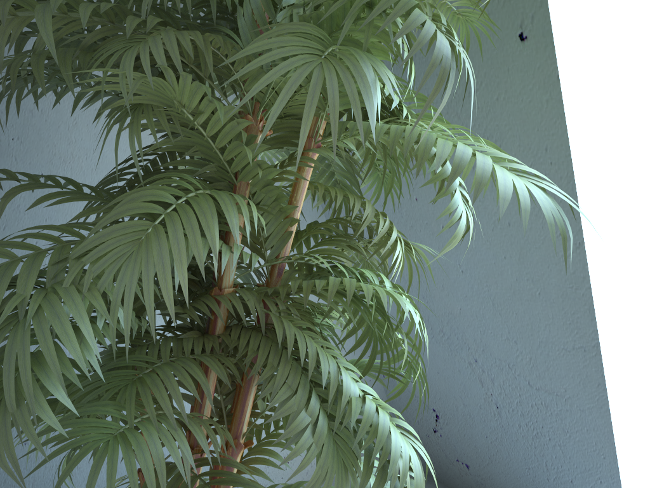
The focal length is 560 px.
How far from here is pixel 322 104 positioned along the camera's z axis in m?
0.84

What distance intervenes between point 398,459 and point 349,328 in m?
0.62

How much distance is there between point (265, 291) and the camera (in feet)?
2.80

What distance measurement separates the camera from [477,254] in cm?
182

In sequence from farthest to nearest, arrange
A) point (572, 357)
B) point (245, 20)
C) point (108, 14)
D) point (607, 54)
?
point (572, 357) > point (607, 54) > point (245, 20) > point (108, 14)

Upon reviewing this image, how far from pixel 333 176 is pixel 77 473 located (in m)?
1.40

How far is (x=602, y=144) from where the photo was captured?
1502 millimetres

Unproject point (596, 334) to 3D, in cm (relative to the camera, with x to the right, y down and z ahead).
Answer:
(78, 26, 162)

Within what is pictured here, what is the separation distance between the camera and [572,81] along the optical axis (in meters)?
1.37

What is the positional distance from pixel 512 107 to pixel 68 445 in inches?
50.7

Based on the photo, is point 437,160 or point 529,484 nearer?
point 437,160

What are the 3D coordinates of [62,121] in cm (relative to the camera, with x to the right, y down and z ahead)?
(-79, -37, 170)

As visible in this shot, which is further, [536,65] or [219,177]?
[536,65]

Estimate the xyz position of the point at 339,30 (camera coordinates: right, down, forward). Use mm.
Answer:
(18, -263, 696)

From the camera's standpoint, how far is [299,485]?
1.01 metres

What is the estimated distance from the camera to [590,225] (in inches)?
59.5

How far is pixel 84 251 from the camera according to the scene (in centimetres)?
61

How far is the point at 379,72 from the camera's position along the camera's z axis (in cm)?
56

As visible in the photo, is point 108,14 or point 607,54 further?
point 607,54

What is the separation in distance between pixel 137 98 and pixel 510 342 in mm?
1570

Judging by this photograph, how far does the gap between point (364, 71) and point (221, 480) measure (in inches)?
23.1

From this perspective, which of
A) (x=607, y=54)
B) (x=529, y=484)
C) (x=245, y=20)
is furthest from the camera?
(x=529, y=484)

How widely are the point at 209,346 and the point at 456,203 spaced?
40cm
